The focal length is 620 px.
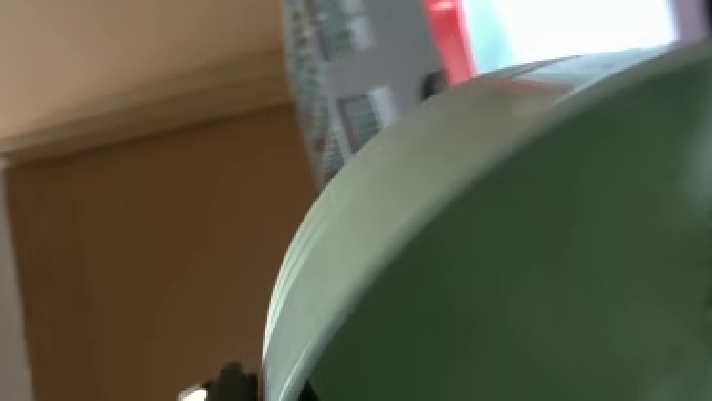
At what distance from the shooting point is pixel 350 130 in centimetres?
51.5

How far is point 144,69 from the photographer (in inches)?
40.31

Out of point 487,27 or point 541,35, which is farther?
point 487,27

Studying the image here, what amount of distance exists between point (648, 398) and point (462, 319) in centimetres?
4.4

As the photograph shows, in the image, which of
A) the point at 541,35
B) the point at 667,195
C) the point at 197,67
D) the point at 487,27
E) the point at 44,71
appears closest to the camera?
the point at 667,195

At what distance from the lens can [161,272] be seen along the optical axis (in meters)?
1.19

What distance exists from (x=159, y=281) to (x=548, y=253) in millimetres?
1148

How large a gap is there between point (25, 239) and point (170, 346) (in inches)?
14.63

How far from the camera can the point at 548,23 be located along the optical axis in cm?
32.4

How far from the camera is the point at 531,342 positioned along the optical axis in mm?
144

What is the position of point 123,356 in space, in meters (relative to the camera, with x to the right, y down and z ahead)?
(-0.455, 0.305, 1.174)

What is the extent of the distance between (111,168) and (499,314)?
3.916 feet

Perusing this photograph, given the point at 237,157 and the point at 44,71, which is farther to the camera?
the point at 237,157

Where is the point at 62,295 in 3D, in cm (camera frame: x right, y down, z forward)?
(-58.7, 19.1, 117.9)

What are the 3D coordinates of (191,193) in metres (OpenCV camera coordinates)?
(-0.330, -0.013, 1.214)

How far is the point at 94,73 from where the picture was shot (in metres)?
0.98

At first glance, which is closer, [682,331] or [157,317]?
[682,331]

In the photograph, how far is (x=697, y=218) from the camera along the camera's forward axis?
138 millimetres

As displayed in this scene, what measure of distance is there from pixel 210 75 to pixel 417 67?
683 mm

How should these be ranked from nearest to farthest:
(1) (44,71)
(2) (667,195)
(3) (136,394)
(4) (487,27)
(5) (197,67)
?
(2) (667,195) < (4) (487,27) < (1) (44,71) < (5) (197,67) < (3) (136,394)

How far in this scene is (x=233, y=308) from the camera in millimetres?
1196

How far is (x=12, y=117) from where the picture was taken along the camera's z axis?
107.3cm

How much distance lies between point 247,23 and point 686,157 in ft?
2.89
